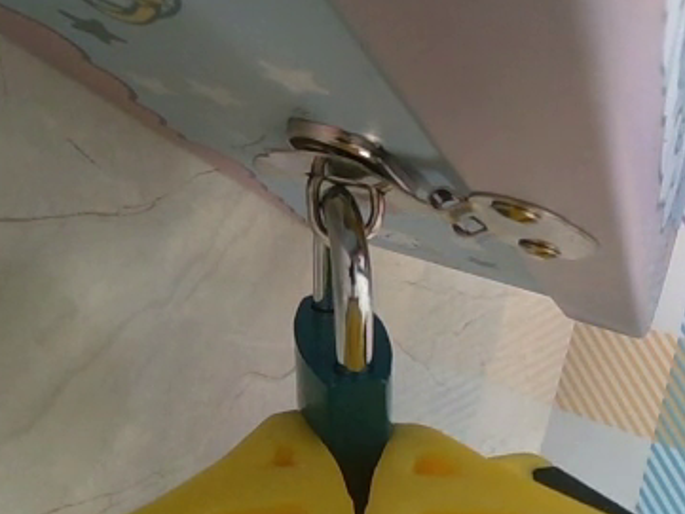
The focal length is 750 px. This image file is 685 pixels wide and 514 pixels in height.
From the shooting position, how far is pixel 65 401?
11.7 cm

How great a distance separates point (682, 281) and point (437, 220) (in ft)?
1.868

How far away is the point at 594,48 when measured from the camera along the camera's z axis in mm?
51

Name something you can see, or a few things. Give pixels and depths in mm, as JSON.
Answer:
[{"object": "shackle", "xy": [338, 232], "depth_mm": 85}]

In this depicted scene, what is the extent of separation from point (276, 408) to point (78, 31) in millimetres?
117

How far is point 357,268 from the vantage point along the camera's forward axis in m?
0.084

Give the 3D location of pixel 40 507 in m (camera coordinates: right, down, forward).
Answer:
(-0.046, 0.038, 0.119)

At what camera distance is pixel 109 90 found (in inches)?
3.92

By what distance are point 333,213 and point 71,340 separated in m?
0.052

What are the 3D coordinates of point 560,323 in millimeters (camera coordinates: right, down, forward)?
(153, 46, 526)

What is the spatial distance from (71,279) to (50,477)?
0.032 metres

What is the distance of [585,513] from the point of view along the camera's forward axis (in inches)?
2.79

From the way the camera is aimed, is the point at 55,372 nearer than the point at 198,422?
Yes

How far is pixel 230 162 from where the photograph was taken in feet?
0.408

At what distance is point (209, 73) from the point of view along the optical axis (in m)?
0.079

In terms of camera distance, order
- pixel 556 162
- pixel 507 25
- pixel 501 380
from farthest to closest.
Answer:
1. pixel 501 380
2. pixel 556 162
3. pixel 507 25

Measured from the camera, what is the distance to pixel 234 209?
142 mm

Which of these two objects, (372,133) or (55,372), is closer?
(372,133)
